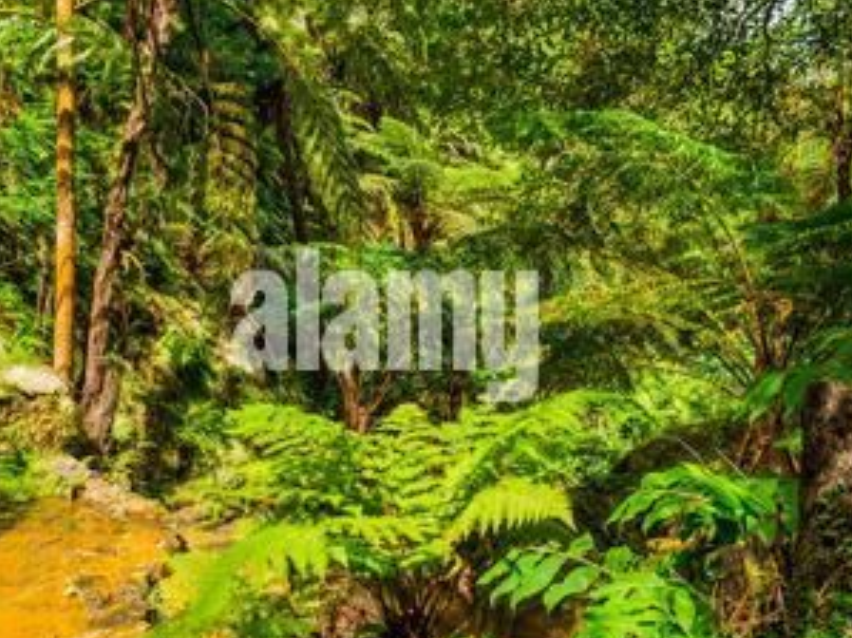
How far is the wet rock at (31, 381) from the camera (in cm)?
544.5
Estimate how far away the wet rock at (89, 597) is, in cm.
343.2
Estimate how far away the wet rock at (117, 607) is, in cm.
326.3
